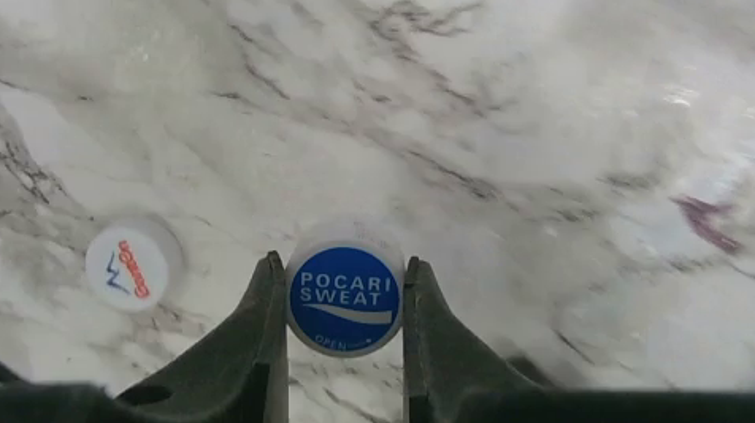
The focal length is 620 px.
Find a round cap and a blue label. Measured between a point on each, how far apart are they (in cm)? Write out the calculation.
Round cap: pixel (134, 260), depth ≈ 21.3 cm
Blue label: pixel (344, 293), depth ≈ 13.0 cm
Difference in the image plane ≈ 7.8 cm
Depth difference = 21.3 - 13.0 = 8.3 cm
Distance = sqrt(difference in the image plane^2 + depth difference^2) = sqrt(7.8^2 + 8.3^2) = 11.4 cm
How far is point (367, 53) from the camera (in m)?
0.202
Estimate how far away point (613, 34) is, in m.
0.193
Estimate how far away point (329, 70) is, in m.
0.204
